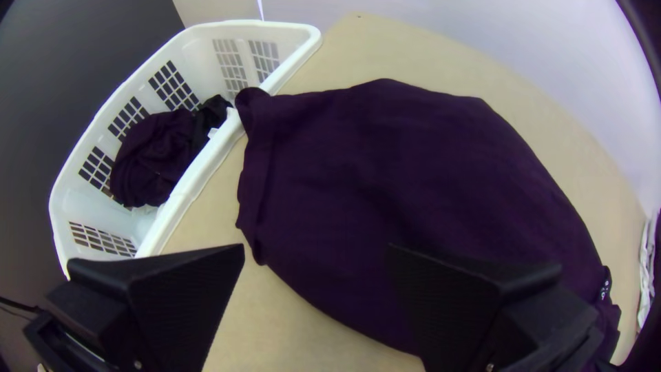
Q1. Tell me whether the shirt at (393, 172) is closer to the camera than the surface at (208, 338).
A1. No.

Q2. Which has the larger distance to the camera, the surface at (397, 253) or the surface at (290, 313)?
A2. The surface at (290, 313).

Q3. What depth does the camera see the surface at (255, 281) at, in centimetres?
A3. 18.9cm.

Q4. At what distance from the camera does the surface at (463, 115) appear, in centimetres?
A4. 17.5cm.

